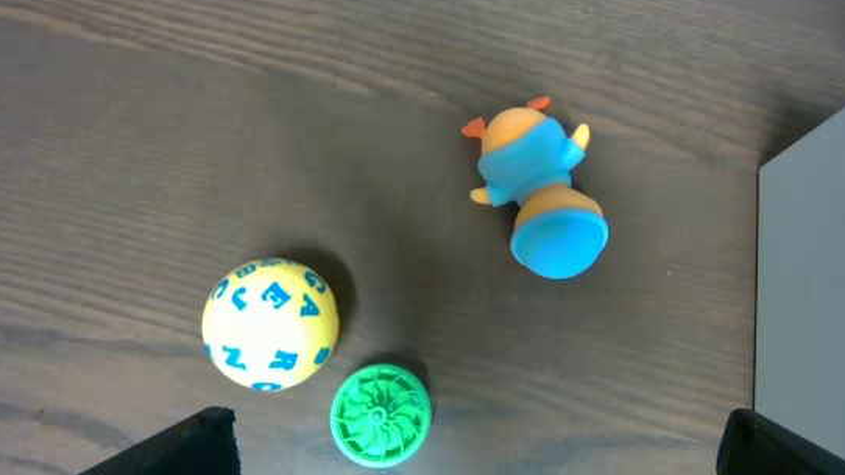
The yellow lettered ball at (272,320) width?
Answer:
6.1 centimetres
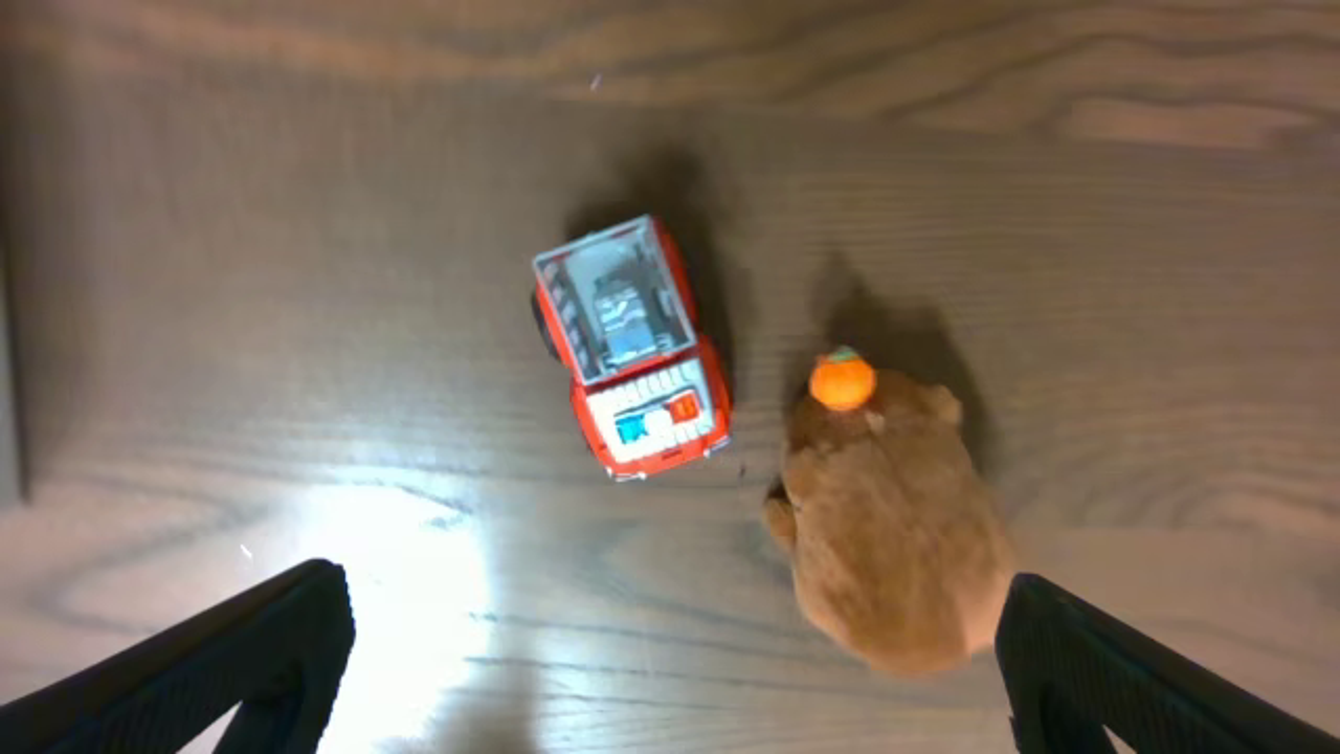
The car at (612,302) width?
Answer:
4.3 centimetres
